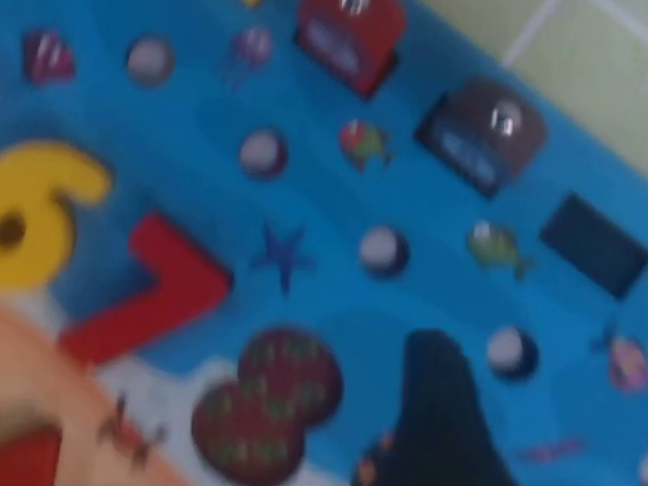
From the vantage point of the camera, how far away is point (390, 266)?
226 millimetres

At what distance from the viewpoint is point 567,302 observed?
227 millimetres

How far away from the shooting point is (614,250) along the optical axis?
0.748 feet

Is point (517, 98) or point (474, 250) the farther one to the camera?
point (474, 250)

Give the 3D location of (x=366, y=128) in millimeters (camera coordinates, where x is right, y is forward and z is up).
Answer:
(11, 227, 29)

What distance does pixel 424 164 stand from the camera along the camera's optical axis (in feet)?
0.75

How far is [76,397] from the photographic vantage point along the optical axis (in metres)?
0.22

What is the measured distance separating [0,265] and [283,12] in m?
0.10

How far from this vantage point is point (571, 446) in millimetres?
84

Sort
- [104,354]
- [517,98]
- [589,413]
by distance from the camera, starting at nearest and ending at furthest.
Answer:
[589,413] < [517,98] < [104,354]

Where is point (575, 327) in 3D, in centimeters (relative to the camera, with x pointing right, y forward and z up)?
(6.2, 22.6, -2.1)

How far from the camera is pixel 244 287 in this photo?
0.22 m

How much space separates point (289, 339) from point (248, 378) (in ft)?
0.04

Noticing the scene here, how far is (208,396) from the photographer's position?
22.4cm

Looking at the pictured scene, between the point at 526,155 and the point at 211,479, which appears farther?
the point at 211,479

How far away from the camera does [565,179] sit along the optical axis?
0.750 feet

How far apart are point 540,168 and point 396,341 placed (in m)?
0.06

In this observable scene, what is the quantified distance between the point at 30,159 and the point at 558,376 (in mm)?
158

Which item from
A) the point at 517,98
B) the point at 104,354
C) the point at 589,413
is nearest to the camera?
the point at 589,413

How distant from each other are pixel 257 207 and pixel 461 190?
0.05 m

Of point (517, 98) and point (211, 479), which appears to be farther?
point (211, 479)

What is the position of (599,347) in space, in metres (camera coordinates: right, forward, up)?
(0.067, 0.225, -0.026)

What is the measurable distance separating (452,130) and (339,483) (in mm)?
91
